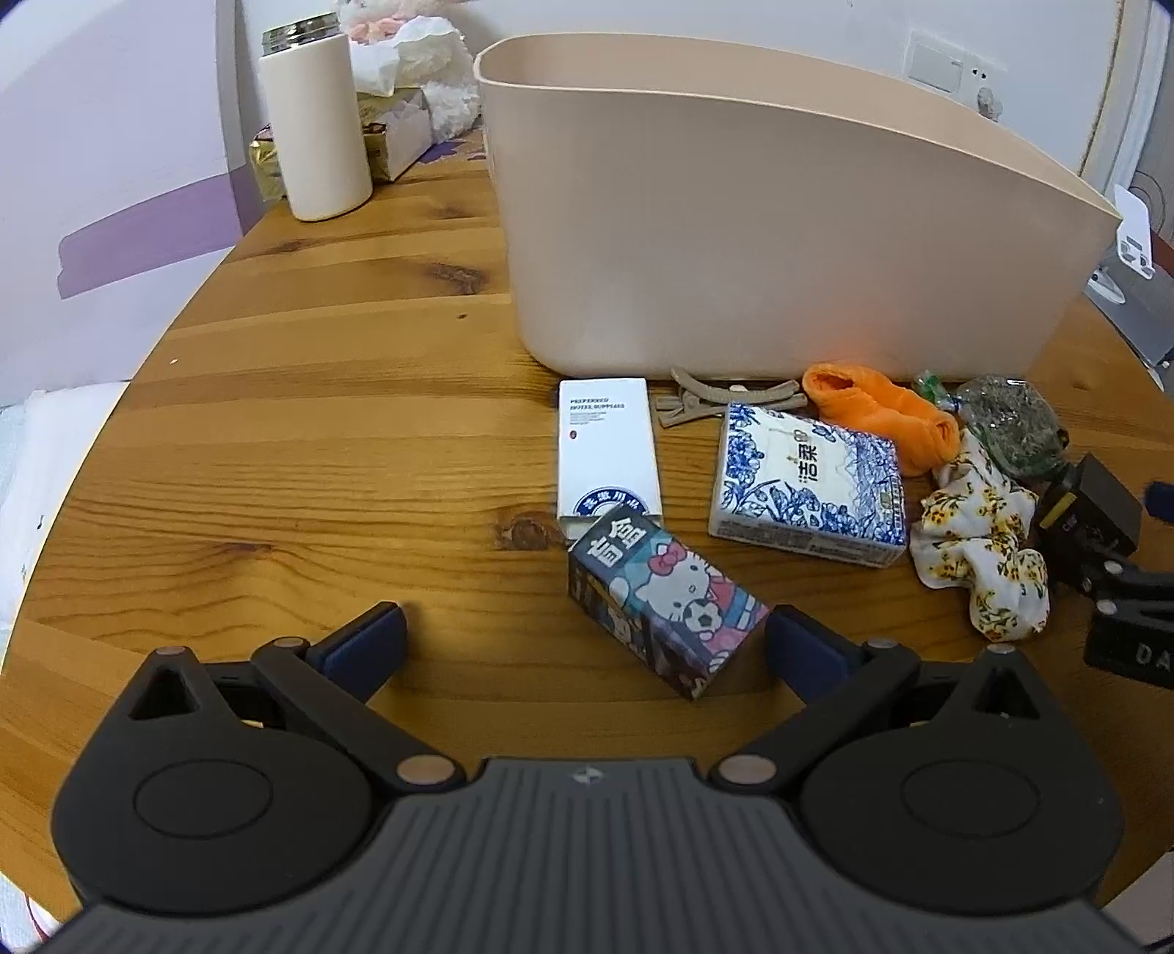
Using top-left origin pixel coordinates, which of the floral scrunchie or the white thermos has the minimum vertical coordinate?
the white thermos
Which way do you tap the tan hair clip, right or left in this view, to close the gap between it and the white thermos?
left
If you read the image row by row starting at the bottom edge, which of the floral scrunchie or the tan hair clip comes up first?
the floral scrunchie
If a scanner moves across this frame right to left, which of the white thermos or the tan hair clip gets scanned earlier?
the tan hair clip
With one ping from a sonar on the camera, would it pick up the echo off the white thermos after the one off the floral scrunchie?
yes
